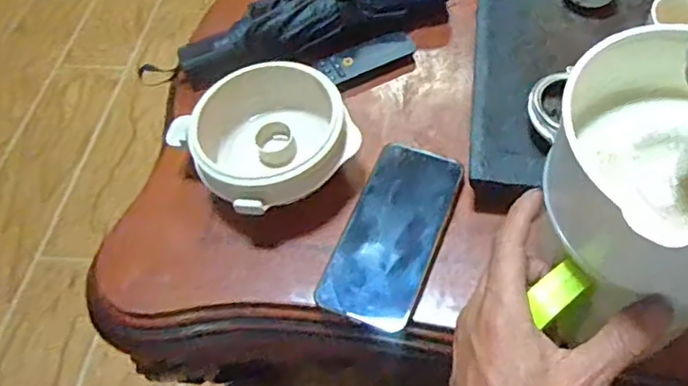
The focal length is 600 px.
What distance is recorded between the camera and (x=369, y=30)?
584 millimetres

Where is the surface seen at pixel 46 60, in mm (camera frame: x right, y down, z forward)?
(-618, -290, 1344)

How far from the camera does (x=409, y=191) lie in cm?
50.0

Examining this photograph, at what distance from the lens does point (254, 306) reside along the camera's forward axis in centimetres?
48.8

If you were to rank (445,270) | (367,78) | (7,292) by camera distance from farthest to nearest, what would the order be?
(7,292)
(367,78)
(445,270)

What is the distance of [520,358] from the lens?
0.997 ft

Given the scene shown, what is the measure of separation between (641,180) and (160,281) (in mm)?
351

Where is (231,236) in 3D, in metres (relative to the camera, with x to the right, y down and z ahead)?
(-0.087, 0.033, 0.512)

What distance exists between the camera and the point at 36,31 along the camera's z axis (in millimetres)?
1340

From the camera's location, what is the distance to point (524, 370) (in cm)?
30.2

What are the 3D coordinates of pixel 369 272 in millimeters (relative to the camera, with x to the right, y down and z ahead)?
(23, 60, 472)

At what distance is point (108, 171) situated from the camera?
1.145 metres

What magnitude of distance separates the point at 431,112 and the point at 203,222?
224 millimetres

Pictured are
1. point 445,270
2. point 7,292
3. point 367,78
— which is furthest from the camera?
point 7,292

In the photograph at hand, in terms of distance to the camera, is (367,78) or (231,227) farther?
(367,78)

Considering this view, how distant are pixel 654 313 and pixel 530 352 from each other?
6.6 centimetres

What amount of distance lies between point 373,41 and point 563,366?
1.251ft

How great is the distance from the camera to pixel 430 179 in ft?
1.652

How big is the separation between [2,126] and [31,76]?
132 mm

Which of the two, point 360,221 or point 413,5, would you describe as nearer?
point 360,221

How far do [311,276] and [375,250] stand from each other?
58 mm

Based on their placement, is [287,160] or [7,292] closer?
[287,160]

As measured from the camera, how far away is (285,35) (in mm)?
556
